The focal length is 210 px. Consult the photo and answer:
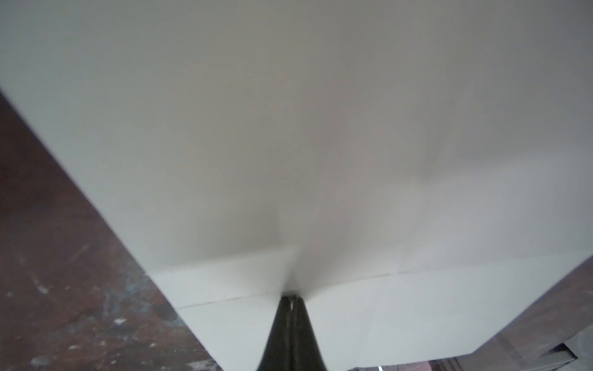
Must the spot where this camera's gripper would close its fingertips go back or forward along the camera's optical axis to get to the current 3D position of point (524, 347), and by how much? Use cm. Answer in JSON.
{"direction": "forward", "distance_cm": 11.4}

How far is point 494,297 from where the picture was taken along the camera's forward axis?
11.3cm

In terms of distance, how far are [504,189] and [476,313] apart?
9.6cm

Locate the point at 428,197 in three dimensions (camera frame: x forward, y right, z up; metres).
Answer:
(0.068, 0.045, -0.003)

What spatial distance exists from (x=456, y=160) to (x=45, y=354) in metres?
0.179

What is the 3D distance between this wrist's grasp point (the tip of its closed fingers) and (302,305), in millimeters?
11

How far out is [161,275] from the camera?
0.074 meters

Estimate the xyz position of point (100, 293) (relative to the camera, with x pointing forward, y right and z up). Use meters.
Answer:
(0.075, -0.068, -0.036)

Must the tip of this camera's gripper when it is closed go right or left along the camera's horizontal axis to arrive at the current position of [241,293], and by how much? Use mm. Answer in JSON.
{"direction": "left", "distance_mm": 20}

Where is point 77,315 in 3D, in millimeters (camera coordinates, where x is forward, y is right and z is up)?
(80, -82, -46)

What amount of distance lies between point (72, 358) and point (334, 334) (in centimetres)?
12.9

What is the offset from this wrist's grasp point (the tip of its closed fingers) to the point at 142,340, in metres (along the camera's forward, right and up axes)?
(0.003, -0.070, -0.017)

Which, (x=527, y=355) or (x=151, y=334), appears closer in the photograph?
(x=151, y=334)

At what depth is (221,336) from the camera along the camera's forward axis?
106mm

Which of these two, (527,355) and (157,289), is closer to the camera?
(157,289)

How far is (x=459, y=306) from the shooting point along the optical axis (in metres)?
0.115

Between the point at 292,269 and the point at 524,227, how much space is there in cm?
9.1

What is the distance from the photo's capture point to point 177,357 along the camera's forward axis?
113 millimetres

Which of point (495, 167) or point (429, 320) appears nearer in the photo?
point (495, 167)

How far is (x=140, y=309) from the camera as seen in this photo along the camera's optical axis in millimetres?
84

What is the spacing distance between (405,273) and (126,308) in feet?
0.379

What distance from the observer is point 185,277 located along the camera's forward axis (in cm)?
7.6

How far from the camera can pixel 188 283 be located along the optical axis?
3.08 inches

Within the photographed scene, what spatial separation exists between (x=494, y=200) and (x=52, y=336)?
17.7cm

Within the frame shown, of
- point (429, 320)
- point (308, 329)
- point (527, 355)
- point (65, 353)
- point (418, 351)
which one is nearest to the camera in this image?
point (308, 329)

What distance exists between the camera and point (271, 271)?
80 mm

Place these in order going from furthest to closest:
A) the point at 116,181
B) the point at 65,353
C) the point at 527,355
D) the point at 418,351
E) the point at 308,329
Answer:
1. the point at 527,355
2. the point at 418,351
3. the point at 65,353
4. the point at 308,329
5. the point at 116,181
